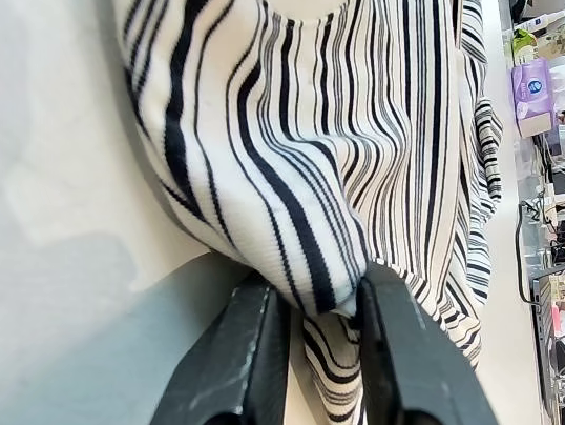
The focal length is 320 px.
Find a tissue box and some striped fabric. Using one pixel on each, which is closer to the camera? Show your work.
Tissue box: at (532, 87), depth ≈ 66.2 cm
Striped fabric: at (259, 105), depth ≈ 8.4 cm
Comparison: 8.4 < 66.2
Answer: striped fabric
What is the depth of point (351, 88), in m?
0.125
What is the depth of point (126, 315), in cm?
7.2
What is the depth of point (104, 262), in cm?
7.0
